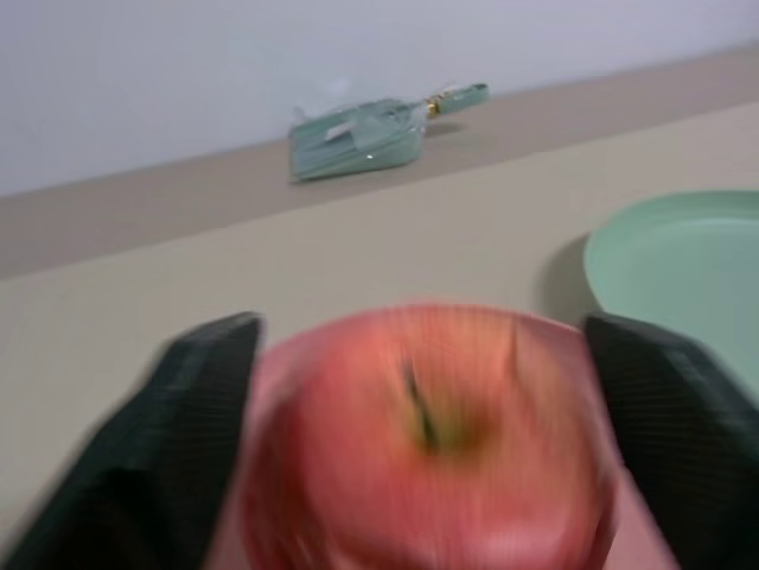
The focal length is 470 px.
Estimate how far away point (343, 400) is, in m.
0.09
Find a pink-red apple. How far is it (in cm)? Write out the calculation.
Location: (428, 444)
Edges: (260, 437), (594, 437)
Span in the image = 594 - 260 = 334 px
Actual span ≈ 6.0 cm
Distance = focal length * actual span / span in the image = 470 * 6.0 / 334 = 8.4 cm
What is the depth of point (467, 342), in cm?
9.3
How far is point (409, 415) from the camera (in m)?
0.08
